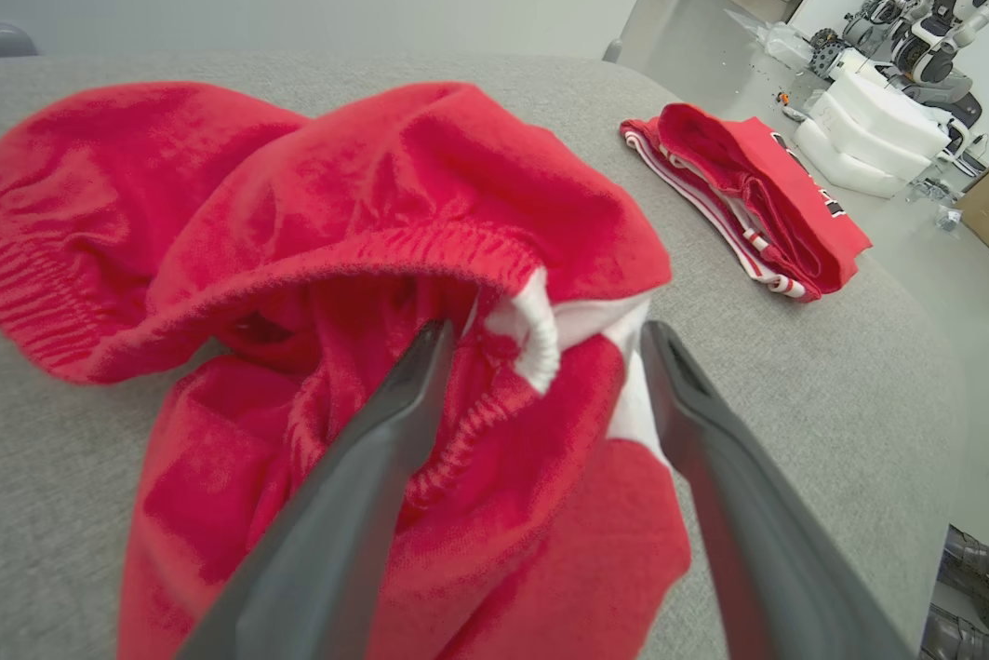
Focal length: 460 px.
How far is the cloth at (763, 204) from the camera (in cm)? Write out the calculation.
True size ≈ 16.2 cm
Edge pixels: (671, 104), (840, 288)
Size in pixels = sqrt((840 - 671)^2 + (288 - 104)^2) = 250 px
Distance from the camera = focal length * true size / size in pixels = 460 * 16.2 / 250 = 29.8 cm
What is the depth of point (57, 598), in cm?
9.5
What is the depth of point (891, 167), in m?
1.66
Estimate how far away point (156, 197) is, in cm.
11.9
